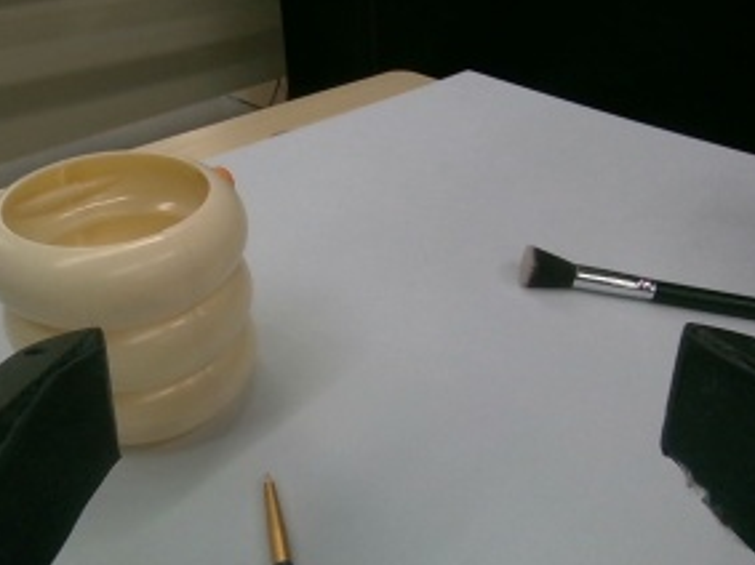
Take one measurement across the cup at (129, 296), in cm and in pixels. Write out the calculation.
Physical size ≈ 12.6 cm
Endpoints: (83, 157), (176, 435)
Size in the image = √((176 − 83)² + (435 − 157)²) = 293 px
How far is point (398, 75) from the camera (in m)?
0.713
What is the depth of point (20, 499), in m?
0.067
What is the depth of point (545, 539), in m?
0.219
